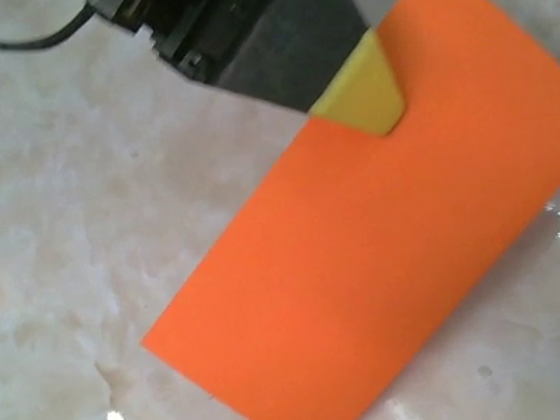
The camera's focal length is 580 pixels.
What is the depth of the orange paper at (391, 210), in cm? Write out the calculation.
Actual span ≈ 18.9 cm
Opposite edges: (240, 412), (525, 34)
Apparent span = sqrt((525 - 240)^2 + (412 - 34)^2) = 473 px
Distance = focal length * actual span / apparent span = 580 * 18.9 / 473 = 23.2 cm
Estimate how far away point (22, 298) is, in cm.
31.6
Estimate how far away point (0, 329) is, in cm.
31.3
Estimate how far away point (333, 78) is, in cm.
19.2
